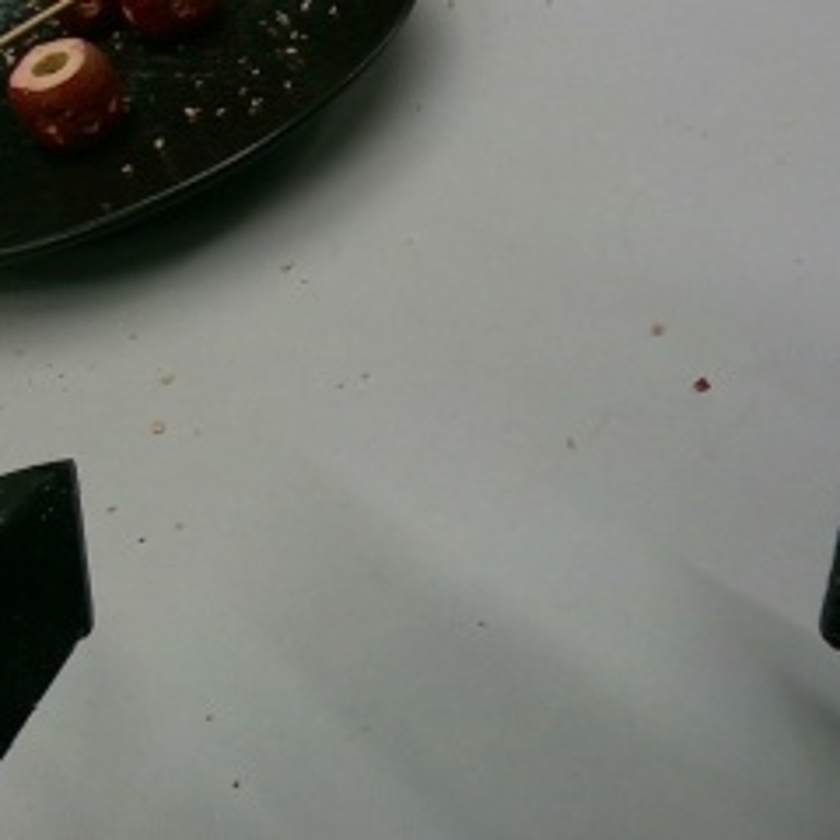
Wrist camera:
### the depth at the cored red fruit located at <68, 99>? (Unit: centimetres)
around 20 cm

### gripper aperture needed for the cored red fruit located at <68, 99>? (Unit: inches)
around 1 in

